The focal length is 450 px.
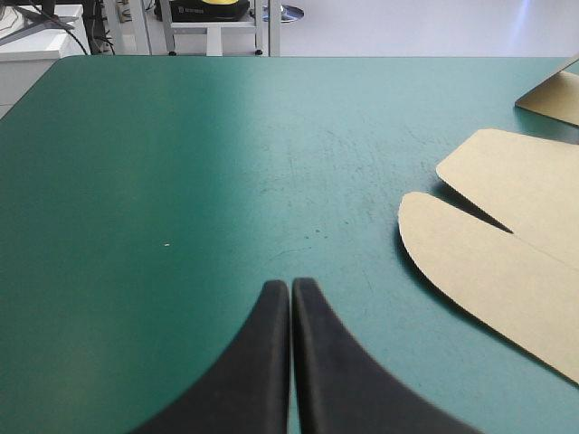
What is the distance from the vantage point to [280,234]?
1.308 feet

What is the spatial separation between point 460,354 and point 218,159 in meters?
0.30

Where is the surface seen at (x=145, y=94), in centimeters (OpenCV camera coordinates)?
(-19.1, -13.7, 61.1)

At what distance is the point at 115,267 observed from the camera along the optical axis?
1.193ft

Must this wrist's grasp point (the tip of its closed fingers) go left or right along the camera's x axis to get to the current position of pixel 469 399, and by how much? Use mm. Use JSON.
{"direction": "right", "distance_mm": 114}

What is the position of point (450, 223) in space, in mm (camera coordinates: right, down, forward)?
(152, 27, 415)

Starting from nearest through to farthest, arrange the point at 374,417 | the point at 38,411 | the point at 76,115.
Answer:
1. the point at 374,417
2. the point at 38,411
3. the point at 76,115

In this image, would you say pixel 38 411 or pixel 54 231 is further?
pixel 54 231

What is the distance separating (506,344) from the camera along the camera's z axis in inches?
12.44

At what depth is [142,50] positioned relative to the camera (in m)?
1.26

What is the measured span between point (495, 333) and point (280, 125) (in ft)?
1.10

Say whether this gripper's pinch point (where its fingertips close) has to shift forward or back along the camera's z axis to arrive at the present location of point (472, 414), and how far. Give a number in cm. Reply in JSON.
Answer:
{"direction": "forward", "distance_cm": 15.7}

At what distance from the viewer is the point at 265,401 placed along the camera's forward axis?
0.07 meters

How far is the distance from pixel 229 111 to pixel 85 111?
0.18 meters

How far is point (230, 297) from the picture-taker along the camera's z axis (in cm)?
34.2

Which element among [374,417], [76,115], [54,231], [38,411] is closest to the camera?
[374,417]

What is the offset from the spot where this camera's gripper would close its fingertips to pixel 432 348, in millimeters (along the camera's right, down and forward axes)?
(100, 75, 192)

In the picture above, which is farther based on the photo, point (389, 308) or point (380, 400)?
point (389, 308)

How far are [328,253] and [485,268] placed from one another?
129 mm

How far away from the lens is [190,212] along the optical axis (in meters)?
0.42

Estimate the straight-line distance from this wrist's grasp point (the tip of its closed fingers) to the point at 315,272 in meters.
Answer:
0.25

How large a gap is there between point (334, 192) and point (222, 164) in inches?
4.98

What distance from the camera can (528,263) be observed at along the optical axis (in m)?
0.38

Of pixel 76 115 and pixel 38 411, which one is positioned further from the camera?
pixel 76 115

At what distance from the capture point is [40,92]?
60.8 cm

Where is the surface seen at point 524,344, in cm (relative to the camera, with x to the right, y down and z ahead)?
(16.7, 10.5, 31.7)

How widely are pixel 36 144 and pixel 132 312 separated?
281 mm
